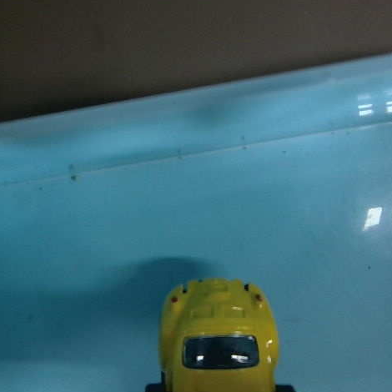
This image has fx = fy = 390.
Operator: How far does the car @ (219, 343) sit from the spot at (68, 65) in millimeters? Just the number.
Robot: 143
Operator: Guess how far the car @ (219, 343) is from the lens. Answer in millimeters. Just the number.
Robot: 121
Operator: Say the depth of the spot at (208, 272). Answer in millimeters. Just the number.
Robot: 189
Operator: how far away is the spot at (175, 65) from the camera in this shot
Answer in millimeters. Just the number.
Robot: 182
